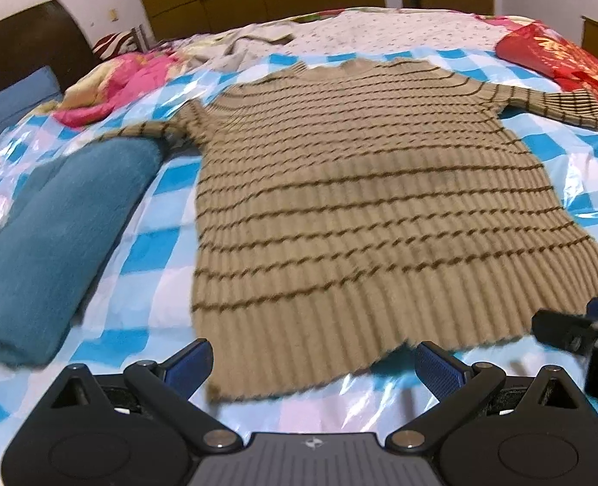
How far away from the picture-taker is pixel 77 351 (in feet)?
0.629

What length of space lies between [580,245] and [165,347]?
0.330m

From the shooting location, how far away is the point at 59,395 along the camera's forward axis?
0.206 ft

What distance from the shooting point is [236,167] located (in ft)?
1.068

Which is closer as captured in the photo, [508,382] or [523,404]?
[523,404]

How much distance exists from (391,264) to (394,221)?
5.2 centimetres

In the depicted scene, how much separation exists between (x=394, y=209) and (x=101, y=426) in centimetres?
24.4

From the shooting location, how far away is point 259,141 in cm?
36.3

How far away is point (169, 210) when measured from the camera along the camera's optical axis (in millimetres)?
314

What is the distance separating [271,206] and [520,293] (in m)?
0.202

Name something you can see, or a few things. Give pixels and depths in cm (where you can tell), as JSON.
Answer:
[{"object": "dark headboard", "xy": [13, 52]}, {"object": "folded teal garment", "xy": [48, 245], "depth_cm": 22.2}, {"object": "blue-and-white checked plastic sheet", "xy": [156, 245], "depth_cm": 28.5}]

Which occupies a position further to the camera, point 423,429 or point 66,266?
point 66,266

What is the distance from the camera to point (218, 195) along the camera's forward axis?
0.298 meters

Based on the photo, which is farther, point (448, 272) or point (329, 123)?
point (329, 123)

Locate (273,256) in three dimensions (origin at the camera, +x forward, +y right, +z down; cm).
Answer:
(23.2, -1.8, 1.0)

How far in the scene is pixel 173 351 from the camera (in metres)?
0.204

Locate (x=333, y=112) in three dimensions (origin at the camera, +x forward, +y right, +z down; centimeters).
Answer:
(38.0, 4.2, -16.6)

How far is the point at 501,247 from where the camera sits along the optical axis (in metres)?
0.196
